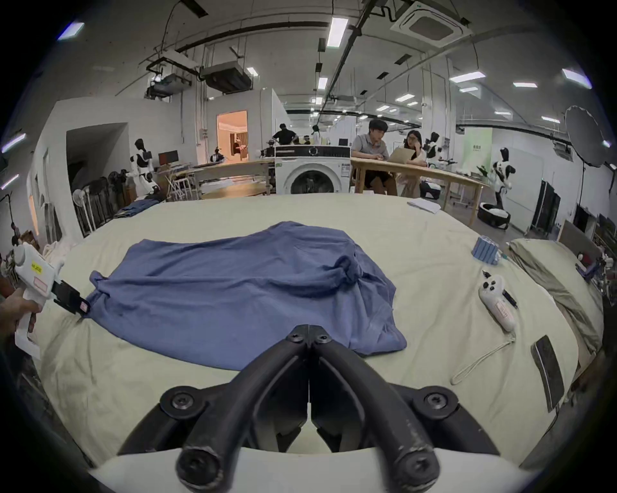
Query: Please determine whether the spot at pixel 425,254 is closer to the camera than the spot at pixel 370,292. Write 1 for yes and 0 for no.
Result: 0
Query: Tell me how far into the scene the spot at pixel 175,246 sits, measured from the camera. Measure in cm.
Result: 40.2
Query: Tell me the distance between the camera and the spot at pixel 154,194. Measure in cm.
Result: 266.2
Query: Which sits in front relative to the camera, the spot at pixel 310,229 or the spot at pixel 173,121?
Result: spot at pixel 310,229
Query: Work out how far the spot at pixel 342,156 is from the camera's viewpoint. Measure in cm.
Result: 127.4
